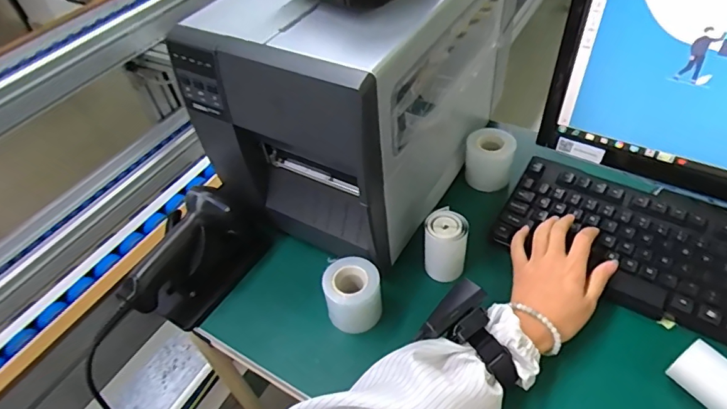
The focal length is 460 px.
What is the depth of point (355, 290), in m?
0.48
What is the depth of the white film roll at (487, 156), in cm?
62.3
